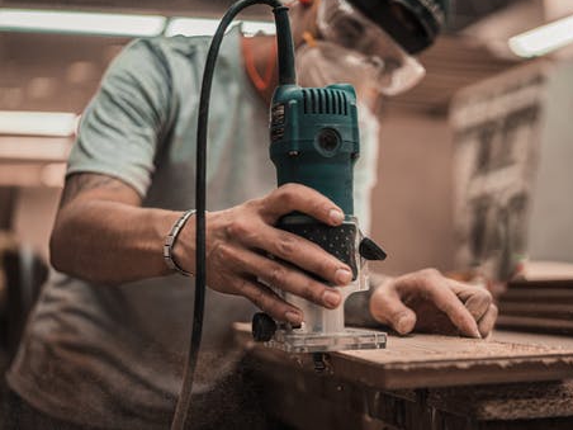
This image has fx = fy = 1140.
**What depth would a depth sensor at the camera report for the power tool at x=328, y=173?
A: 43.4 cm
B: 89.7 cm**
B

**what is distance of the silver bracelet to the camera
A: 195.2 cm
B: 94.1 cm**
B

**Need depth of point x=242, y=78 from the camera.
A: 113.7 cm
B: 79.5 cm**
A

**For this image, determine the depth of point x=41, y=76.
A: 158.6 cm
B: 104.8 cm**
B

